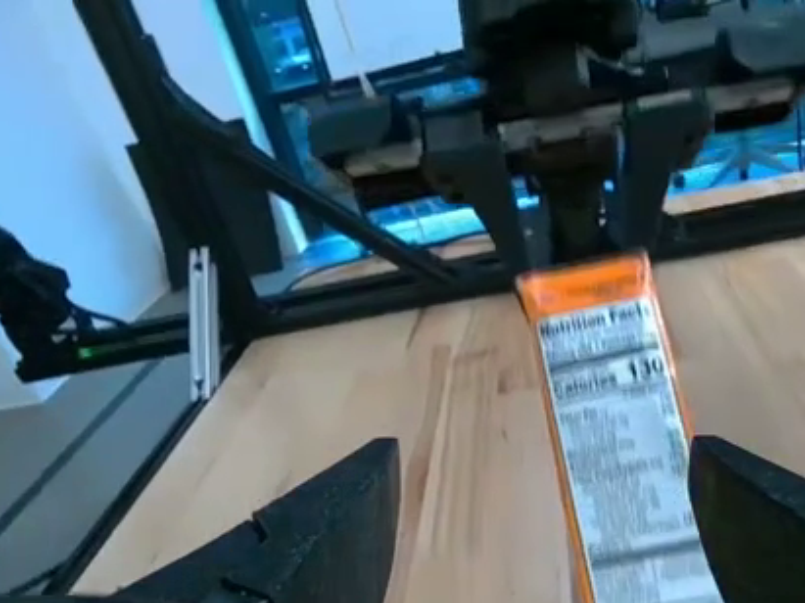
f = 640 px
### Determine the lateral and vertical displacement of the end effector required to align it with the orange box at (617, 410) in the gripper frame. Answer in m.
right: 0.026 / down: 0.026

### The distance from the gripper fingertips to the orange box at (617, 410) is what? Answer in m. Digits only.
0.083

